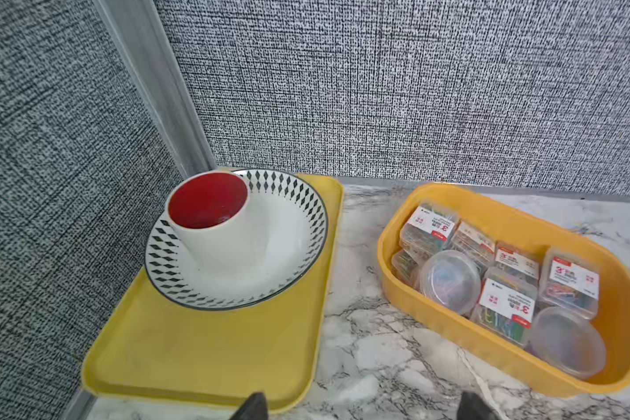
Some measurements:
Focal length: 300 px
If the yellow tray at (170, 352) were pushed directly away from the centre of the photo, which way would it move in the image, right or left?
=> left
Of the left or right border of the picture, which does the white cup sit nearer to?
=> left
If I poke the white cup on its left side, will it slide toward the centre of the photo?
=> yes
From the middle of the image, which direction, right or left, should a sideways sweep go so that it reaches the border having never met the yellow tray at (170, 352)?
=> right
